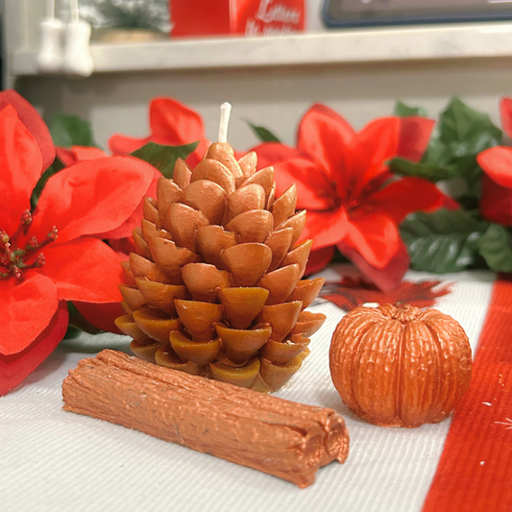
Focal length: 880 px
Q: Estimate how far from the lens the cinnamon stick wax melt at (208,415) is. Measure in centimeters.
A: 25.0
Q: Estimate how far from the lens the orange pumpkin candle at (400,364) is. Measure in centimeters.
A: 26.4
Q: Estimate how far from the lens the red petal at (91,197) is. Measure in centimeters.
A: 31.5
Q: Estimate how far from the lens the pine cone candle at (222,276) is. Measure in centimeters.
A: 27.4
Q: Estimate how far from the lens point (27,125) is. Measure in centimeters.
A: 32.3
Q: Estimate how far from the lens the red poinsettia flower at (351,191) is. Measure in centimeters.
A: 44.3
